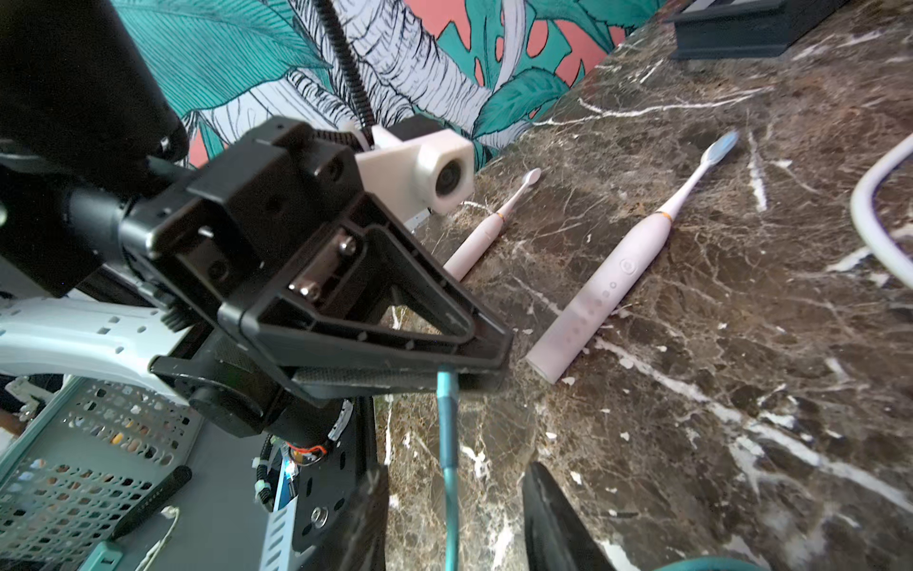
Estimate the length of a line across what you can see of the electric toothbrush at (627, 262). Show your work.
True size ≈ 21.2 cm
Edge pixels: (537, 372), (735, 131)
Size in pixels = √((735 - 537)² + (372 - 131)²) = 312 px
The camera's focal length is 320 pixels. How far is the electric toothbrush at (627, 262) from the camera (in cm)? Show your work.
Distance from the camera = focal length × true size / size in pixels = 320 × 21.2 / 312 = 21.7 cm
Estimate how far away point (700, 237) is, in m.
0.217
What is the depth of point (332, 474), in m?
0.276
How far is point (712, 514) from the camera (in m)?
0.137
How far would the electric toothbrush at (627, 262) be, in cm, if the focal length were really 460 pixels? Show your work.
Distance from the camera = focal length × true size / size in pixels = 460 × 21.2 / 312 = 31.3 cm
